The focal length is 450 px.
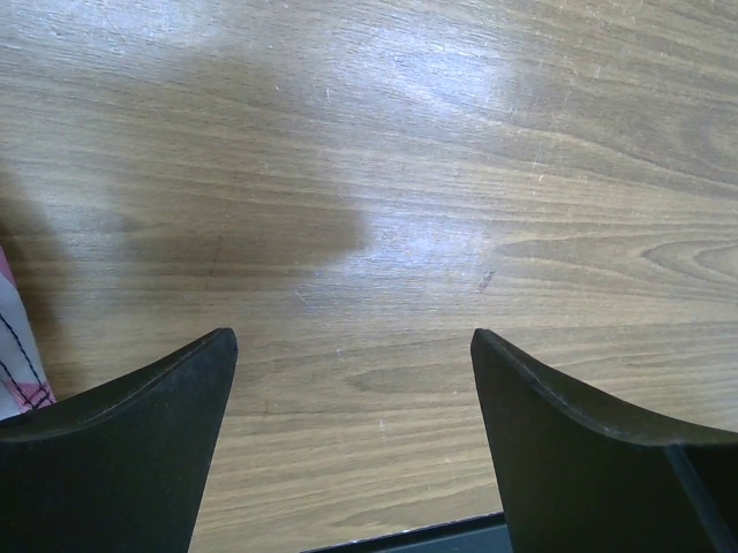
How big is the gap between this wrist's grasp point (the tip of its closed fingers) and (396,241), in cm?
5.7

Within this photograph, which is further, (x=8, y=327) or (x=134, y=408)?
(x=8, y=327)

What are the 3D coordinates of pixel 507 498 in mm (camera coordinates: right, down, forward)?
(35, 55, 114)

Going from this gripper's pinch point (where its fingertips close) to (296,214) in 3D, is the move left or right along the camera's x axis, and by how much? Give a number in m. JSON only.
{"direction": "left", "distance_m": 0.022}

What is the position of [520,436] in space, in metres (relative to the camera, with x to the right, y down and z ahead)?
(0.034, 0.035, 0.103)

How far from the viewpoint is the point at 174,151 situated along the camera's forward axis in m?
0.15

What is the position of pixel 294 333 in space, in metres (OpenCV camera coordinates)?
(-0.033, 0.022, 0.191)

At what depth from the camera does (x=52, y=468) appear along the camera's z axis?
0.213ft

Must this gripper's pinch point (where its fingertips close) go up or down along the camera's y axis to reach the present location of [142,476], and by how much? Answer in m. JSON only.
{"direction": "down", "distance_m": 0.020}

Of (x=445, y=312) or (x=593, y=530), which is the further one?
(x=445, y=312)

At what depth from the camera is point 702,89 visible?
0.22m

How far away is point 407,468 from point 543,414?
178 millimetres

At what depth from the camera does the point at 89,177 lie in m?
0.14

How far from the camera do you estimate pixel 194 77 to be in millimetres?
142

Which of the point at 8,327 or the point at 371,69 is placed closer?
the point at 8,327

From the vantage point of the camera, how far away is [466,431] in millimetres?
254

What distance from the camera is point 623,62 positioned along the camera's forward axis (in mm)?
195

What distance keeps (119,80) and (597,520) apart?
16.3 cm

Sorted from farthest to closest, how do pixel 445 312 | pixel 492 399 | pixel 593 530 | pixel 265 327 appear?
1. pixel 445 312
2. pixel 265 327
3. pixel 492 399
4. pixel 593 530

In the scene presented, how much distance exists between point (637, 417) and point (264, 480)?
18.7cm

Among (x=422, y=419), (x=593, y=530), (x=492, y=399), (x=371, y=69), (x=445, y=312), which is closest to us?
(x=593, y=530)

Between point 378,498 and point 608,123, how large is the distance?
224 millimetres

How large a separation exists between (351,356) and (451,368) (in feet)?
0.19

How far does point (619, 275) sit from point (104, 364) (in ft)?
0.83

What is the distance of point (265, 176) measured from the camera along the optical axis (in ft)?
0.53

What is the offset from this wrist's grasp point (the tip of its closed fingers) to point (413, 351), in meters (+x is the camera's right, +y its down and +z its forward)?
(0.026, 0.015, 0.068)

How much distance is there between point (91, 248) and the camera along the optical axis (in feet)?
0.50
